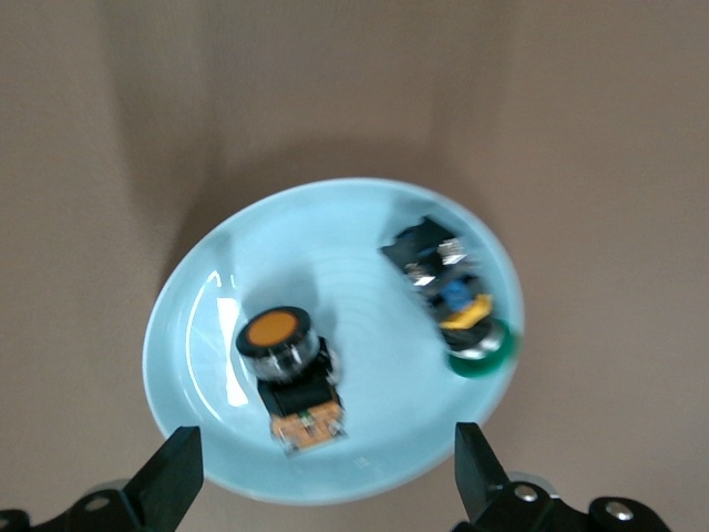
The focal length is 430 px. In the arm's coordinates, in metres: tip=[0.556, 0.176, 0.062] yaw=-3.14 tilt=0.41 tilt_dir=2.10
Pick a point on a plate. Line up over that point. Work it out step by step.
Plate: at (301, 248)
Spot straight below the gripper: (318, 376)
Gap right in the picture: about -0.001 m
Gap up in the picture: about 0.051 m
Picture right, in the arm's axes = (cos(yaw), sin(yaw)) = (cos(-3.14), sin(-3.14)) = (-1.000, -0.002)
Picture up, in the arm's axes = (-sin(yaw), cos(yaw)) = (0.002, -1.000)
Move = gap right * picture right + gap up * picture up = -0.001 * (-1.000, -0.002) + 0.051 * (0.002, -1.000) = (0.001, -0.051) m
Target = tip + move = (0.556, 0.176) + (0.001, -0.051) = (0.557, 0.125) m
Length of the move = sqrt(0.001^2 + (-0.051)^2) = 0.051 m
Lined up to begin with (within 0.02 m)? 0.051 >= 0.02, so no
